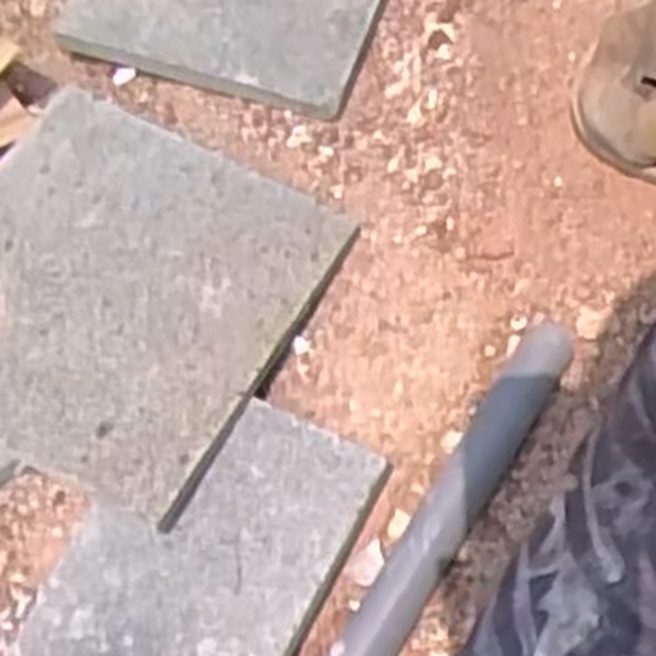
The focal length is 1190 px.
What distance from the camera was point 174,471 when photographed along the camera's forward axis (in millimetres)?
469

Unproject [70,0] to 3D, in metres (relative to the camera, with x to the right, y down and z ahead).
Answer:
(-0.122, -0.156, 0.582)

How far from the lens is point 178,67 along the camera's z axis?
555 millimetres

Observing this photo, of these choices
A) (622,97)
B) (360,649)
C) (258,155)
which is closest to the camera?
(360,649)

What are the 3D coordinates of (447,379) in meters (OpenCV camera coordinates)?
(0.051, 0.022, 0.502)

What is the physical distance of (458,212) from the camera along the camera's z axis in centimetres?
52.2

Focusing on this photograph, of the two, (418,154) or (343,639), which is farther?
(418,154)

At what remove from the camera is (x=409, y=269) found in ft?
1.712

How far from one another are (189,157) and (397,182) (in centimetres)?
9.3

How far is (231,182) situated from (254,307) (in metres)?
0.064

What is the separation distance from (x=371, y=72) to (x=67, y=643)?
286 mm

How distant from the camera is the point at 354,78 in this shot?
54.3cm

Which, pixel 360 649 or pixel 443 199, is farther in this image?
pixel 443 199

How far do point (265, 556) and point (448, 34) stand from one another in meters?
0.258

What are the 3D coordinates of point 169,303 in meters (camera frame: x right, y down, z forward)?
(-0.065, -0.010, 0.503)

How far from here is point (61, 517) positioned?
19.78 inches

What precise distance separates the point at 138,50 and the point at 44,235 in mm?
102

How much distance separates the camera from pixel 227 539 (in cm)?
47.3

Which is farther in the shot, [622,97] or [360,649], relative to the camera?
[622,97]

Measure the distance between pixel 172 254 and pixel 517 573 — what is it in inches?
11.30

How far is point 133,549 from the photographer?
0.478 m

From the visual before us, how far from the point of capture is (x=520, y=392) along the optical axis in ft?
1.569

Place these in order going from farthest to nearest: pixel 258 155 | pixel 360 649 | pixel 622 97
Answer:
1. pixel 258 155
2. pixel 622 97
3. pixel 360 649
